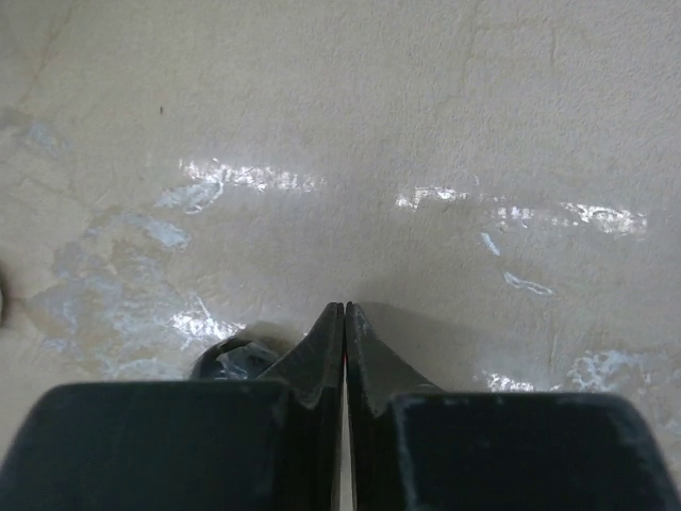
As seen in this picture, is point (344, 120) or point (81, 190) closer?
point (344, 120)

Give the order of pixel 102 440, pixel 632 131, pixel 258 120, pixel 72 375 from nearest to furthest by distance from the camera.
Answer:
pixel 102 440 < pixel 632 131 < pixel 258 120 < pixel 72 375

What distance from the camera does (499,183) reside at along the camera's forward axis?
0.146 metres

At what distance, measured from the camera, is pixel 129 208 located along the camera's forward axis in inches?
6.93

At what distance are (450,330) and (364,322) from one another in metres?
0.047

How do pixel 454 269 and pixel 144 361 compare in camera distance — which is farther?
pixel 144 361

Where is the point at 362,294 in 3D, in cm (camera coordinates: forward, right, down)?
(15.9, 0.5, 1.2)

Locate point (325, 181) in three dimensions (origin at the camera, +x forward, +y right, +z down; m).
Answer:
(0.158, -0.009, -0.030)

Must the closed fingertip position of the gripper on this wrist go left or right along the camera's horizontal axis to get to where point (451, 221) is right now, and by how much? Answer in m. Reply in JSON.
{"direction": "right", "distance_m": 0.038}

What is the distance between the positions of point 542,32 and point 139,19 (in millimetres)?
155

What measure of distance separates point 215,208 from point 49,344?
105 millimetres

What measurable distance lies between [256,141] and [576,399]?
0.152 metres

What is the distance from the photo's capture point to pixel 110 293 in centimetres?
18.1

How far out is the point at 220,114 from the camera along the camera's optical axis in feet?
0.541

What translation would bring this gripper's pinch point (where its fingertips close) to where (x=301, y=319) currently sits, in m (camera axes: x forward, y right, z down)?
(0.015, -0.017, 0.005)

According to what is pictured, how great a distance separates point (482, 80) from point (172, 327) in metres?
0.154

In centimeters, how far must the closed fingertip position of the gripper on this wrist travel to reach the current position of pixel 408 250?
3.2

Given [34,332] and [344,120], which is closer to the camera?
[344,120]

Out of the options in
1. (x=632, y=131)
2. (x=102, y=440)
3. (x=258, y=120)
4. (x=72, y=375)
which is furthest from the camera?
(x=72, y=375)

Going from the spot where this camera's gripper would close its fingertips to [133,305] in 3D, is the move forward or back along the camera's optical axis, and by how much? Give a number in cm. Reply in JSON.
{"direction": "forward", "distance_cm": 3.0}

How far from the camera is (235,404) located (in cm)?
3.3

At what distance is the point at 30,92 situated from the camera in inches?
7.14

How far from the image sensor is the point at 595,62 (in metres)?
0.138

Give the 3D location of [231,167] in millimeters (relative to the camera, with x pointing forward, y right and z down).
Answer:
(166, -47, -37)

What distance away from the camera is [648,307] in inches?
5.51

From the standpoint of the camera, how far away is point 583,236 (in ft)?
0.467

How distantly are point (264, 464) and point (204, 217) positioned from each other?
0.493 ft
